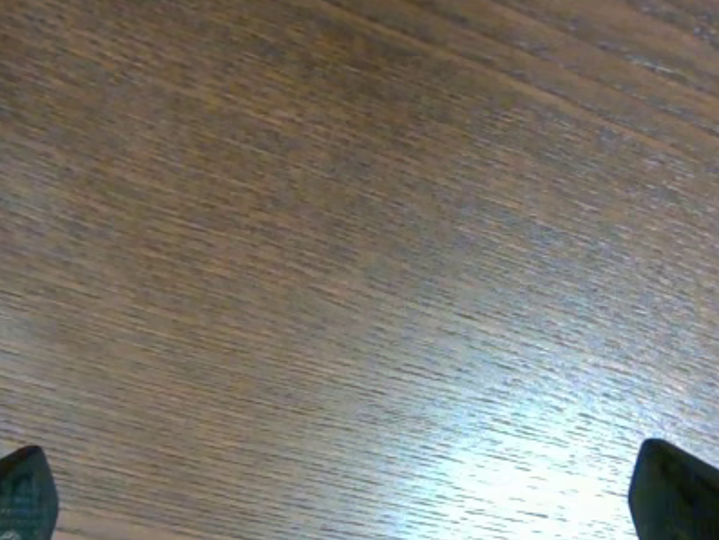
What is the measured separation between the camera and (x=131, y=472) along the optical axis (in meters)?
0.16

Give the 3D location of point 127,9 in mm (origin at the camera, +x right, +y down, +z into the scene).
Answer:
(-47, -52, 116)

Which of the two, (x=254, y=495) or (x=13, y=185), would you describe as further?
(x=254, y=495)

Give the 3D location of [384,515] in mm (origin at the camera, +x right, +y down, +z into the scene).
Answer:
(7, 69, 165)

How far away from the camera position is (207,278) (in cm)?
13.8

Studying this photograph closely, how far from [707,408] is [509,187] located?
0.277 ft

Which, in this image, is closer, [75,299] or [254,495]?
[75,299]

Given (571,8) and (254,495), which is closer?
(571,8)

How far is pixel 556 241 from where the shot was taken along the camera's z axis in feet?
0.46

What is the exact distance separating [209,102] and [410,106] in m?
0.04

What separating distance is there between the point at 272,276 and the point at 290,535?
7.9 cm

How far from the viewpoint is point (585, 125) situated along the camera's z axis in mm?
130

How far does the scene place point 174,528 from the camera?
163 millimetres

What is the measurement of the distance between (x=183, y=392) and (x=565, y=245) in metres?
0.10

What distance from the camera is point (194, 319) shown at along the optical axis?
141mm

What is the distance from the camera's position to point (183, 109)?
124mm

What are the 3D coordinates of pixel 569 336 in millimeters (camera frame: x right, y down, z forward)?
(52, 16, 148)

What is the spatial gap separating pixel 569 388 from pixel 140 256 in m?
0.11

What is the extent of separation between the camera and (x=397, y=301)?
0.467ft

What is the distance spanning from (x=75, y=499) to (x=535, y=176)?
146 millimetres

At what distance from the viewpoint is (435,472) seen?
0.16 m
